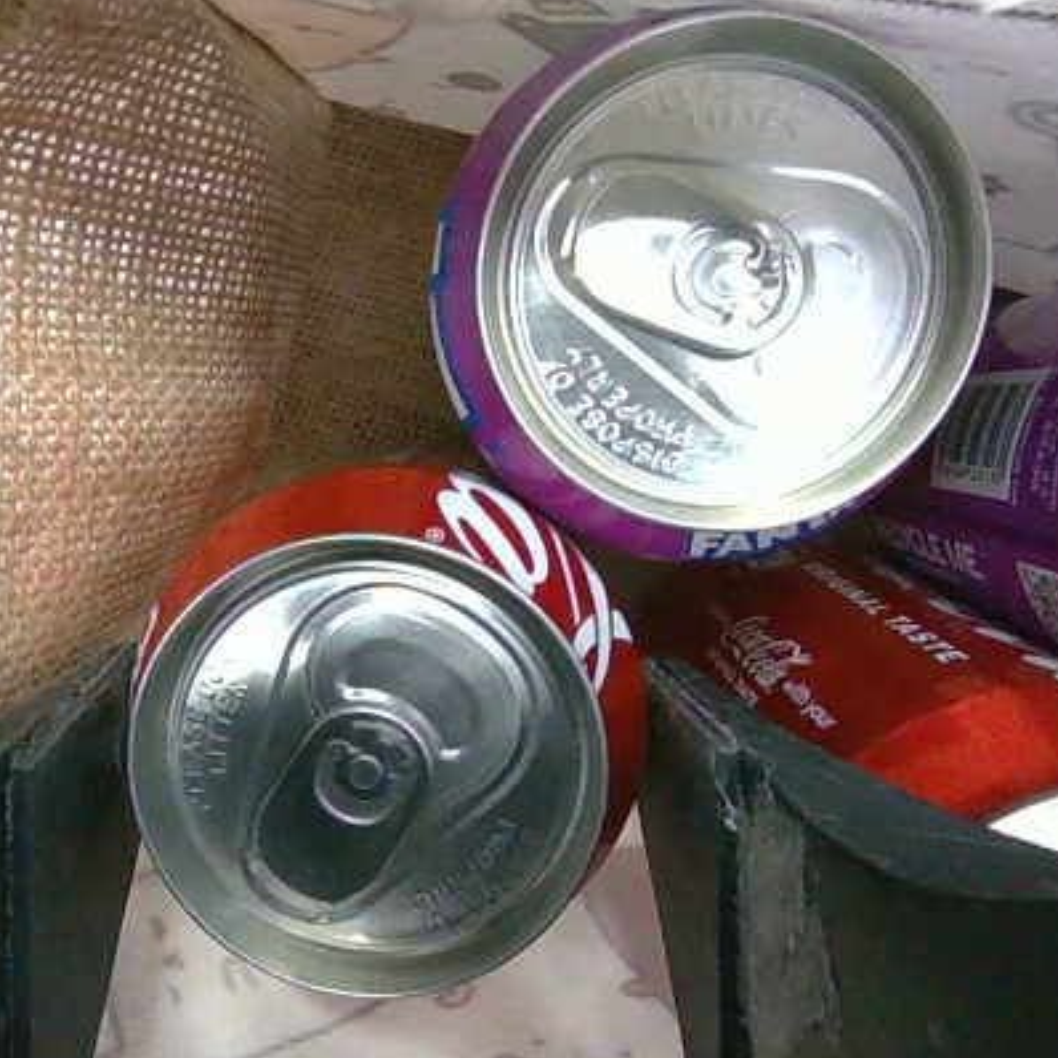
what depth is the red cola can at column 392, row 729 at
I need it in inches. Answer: Along the camera's viewing axis, the red cola can at column 392, row 729 is 4.3 in out.
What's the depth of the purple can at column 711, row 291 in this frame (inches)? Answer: The depth of the purple can at column 711, row 291 is 4.4 in.
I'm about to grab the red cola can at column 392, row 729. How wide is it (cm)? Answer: The width of the red cola can at column 392, row 729 is 5.8 cm.
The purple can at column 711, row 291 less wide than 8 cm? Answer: yes
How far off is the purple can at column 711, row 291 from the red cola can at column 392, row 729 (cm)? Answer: Straight-line distance, the red cola can at column 392, row 729 to the purple can at column 711, row 291: 5.8 cm.
